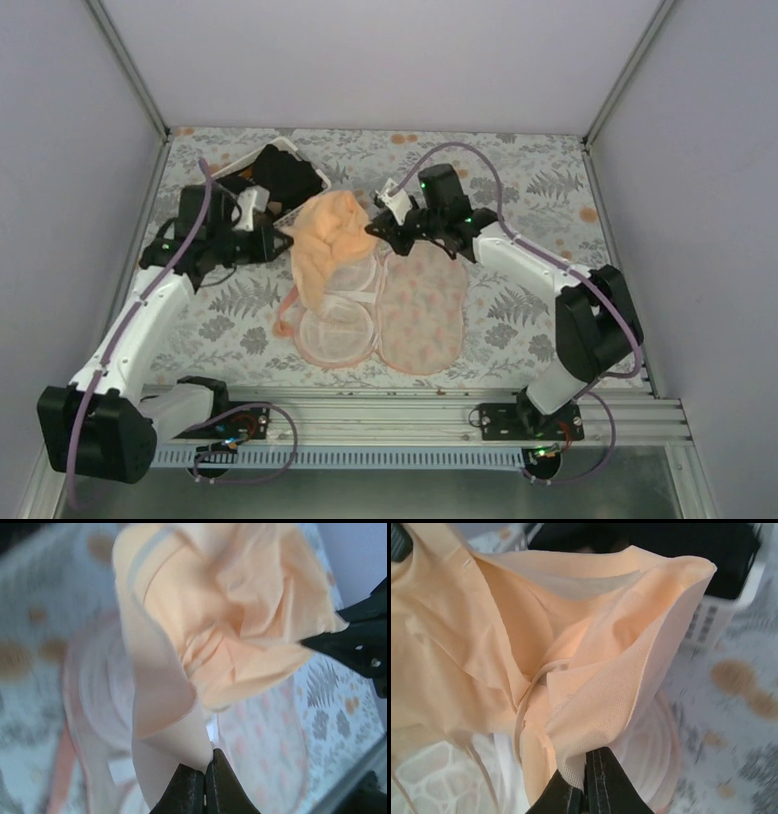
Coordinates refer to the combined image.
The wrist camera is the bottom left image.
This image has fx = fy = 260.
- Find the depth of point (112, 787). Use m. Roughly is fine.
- 0.26 metres
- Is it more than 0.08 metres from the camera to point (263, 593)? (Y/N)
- Y
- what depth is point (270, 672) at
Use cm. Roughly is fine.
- 22 centimetres
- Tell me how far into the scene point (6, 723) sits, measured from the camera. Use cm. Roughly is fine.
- 23 centimetres
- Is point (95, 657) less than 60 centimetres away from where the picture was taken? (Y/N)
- Y
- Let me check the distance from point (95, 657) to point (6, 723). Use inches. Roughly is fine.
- 4 inches
